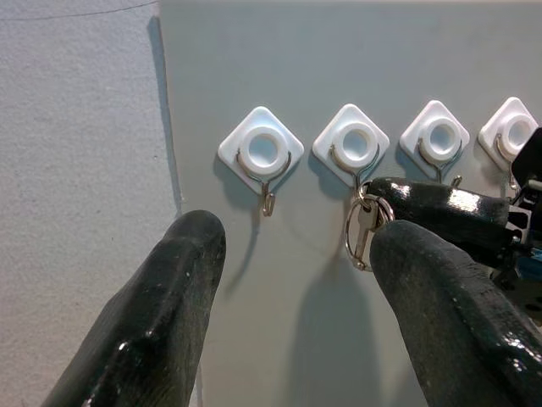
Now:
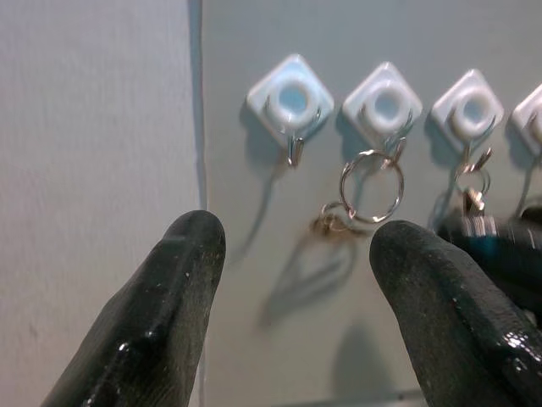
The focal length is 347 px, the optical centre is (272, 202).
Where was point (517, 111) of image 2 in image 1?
[482, 132]
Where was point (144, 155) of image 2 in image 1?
[124, 217]
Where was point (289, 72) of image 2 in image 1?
[256, 123]
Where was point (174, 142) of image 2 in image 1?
[152, 201]
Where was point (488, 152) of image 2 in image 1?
[458, 177]
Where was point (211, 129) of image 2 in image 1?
[187, 184]
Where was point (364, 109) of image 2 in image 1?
[333, 148]
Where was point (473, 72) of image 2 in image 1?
[435, 102]
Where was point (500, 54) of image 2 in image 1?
[458, 80]
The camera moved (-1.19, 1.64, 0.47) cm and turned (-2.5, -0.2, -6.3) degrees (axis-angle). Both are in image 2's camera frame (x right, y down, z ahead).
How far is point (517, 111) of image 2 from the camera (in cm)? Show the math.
In image 1: (482, 132)
Lens distortion: small
Corrected for the turn = (482, 132) rotated by (2.5, 0.2, 6.3) degrees = (493, 140)
Disparity in y = 140 − 111 = 29 px
Pixels from centre = 140 − 202 = -62 px
Depth = (focal length × move down − pixels from centre × move ahead) ÷ disparity = (347 × 1.64 − (-62) × 0.47) ÷ 29 = (569.08 − (-29.14)) ÷ 29 = 598.22 ÷ 29 = 20.6 cm
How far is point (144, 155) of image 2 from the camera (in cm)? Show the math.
In image 1: (124, 217)
Lens distortion: small
Corrected for the turn = (124, 217) rotated by (2.5, 0.2, 6.3) degrees = (125, 186)
Disparity in y = 186 − 155 = 31 px
Pixels from centre = 186 − 202 = -16 px
Depth = (focal length × move down − pixels from centre × move ahead) ÷ disparity = (347 × 1.64 − (-16) × 0.47) ÷ 31 = (569.08 − (-7.52)) ÷ 31 = 576.6 ÷ 31 = 18.6 cm
